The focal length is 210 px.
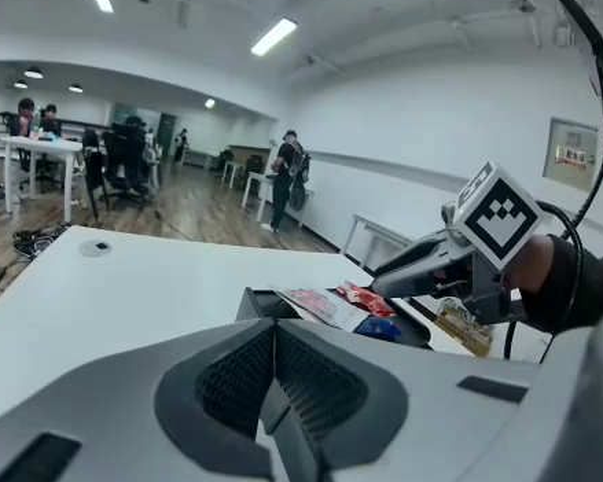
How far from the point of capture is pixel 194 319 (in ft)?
0.867

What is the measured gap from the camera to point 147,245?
1.245 feet

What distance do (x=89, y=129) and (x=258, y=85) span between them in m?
3.527

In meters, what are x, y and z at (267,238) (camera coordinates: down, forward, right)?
(-0.035, 2.846, -0.471)

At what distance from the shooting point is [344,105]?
9.822ft

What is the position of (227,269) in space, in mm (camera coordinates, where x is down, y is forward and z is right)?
(62, 414, -152)

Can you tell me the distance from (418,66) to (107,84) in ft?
17.830

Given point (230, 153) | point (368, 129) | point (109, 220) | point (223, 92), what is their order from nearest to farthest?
point (109, 220) < point (368, 129) < point (223, 92) < point (230, 153)

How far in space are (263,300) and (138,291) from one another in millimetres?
200

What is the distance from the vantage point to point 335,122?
3.149m

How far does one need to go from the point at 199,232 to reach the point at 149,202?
3.562 ft

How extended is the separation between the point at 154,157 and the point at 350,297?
2827 mm

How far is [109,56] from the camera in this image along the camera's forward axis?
1.868 metres

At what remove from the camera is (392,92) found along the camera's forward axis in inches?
91.31

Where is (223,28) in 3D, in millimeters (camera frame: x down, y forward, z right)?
(-3744, 2398, -1261)

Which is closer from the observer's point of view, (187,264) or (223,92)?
(187,264)

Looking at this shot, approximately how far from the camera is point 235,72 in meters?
3.273

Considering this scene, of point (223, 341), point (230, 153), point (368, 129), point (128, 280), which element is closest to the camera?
point (223, 341)

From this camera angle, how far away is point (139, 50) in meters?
2.114

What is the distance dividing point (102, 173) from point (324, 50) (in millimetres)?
3714

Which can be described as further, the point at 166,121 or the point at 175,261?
the point at 166,121

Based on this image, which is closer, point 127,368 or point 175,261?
point 127,368

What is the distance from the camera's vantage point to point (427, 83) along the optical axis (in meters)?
1.925
